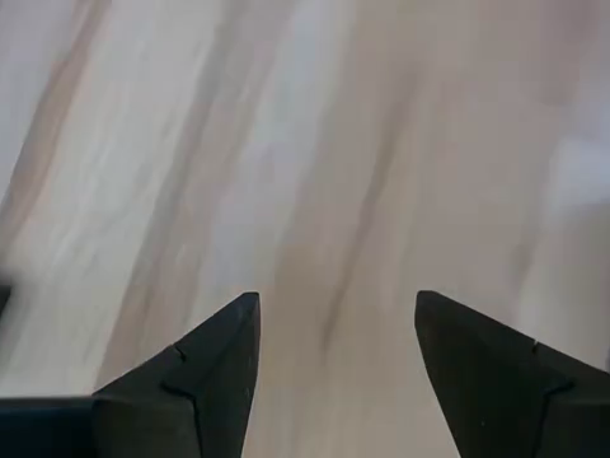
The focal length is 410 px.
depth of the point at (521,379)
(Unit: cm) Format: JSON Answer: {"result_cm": 6.4}
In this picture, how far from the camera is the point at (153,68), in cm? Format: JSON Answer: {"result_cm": 15.1}
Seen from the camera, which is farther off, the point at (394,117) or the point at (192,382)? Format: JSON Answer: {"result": "point at (394,117)"}
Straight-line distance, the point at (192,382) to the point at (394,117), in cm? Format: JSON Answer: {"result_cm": 13.4}
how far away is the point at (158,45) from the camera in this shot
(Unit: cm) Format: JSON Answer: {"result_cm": 15.2}
